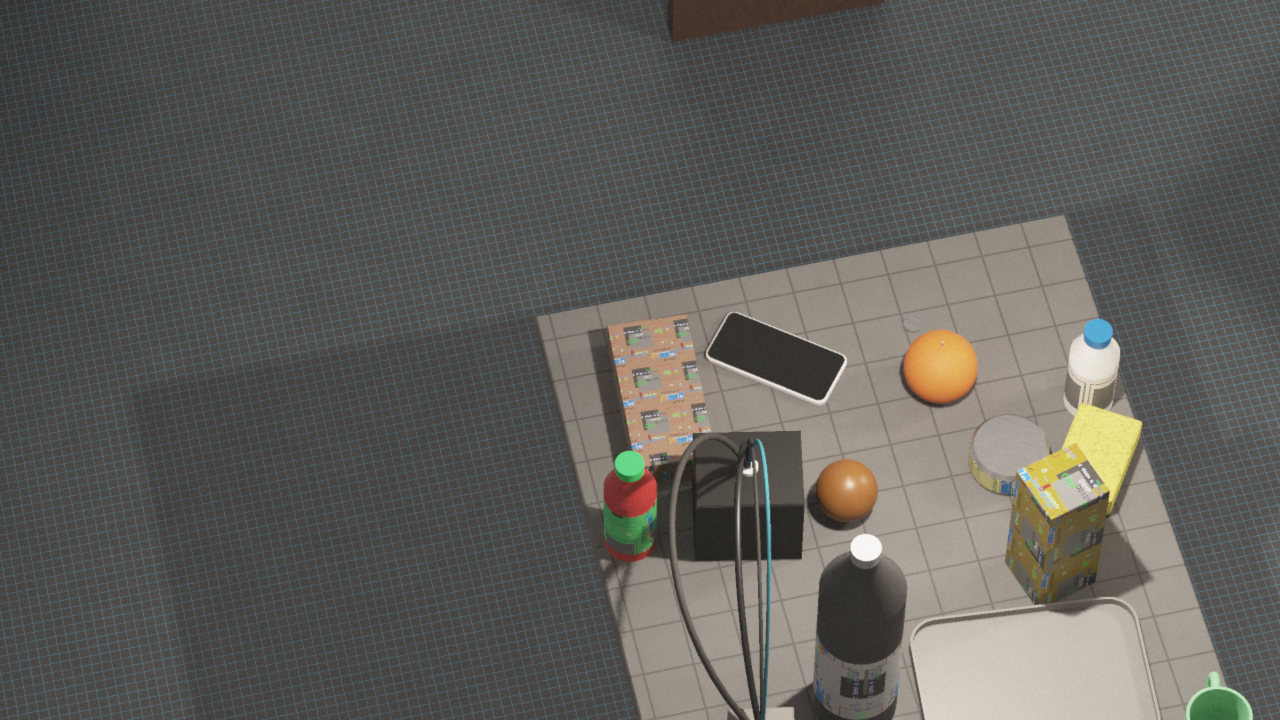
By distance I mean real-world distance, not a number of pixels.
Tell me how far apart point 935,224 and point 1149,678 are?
1.46 meters

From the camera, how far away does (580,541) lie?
5650 mm

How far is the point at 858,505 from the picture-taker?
463.4cm

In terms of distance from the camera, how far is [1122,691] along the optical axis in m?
4.56

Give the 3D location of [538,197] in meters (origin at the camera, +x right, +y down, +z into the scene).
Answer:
(-0.137, -0.220, 5.945)

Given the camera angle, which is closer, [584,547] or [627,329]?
[627,329]

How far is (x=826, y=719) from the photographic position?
4.53 m

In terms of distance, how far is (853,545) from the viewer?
4.30 meters

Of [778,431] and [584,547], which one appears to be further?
[584,547]

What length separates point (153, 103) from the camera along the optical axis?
6.03 metres

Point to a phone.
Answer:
(776,358)

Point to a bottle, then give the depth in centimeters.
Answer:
(1092,368), 466.7 centimeters

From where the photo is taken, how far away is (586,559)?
5.63 m

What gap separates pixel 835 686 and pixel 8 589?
153.1 cm

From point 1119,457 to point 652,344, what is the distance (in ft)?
1.70

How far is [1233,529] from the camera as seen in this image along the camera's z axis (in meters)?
5.66

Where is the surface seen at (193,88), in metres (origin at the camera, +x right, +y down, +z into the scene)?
(-0.614, -0.374, 6.048)

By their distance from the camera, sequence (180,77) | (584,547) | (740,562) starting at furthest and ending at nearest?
(180,77)
(584,547)
(740,562)

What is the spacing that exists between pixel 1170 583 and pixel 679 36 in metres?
1.67
